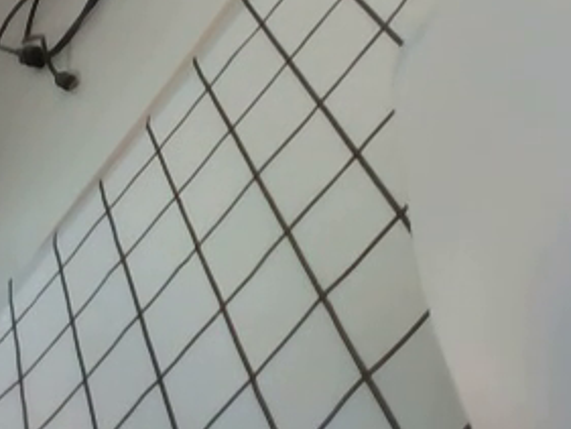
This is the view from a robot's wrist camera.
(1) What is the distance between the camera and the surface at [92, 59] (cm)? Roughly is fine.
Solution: 79
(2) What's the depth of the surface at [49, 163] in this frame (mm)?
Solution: 754
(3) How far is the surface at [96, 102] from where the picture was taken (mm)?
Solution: 741
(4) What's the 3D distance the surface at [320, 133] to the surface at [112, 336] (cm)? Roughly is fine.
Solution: 14
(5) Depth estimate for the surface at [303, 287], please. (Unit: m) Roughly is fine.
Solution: 0.46
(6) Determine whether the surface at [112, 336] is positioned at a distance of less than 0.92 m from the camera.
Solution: yes
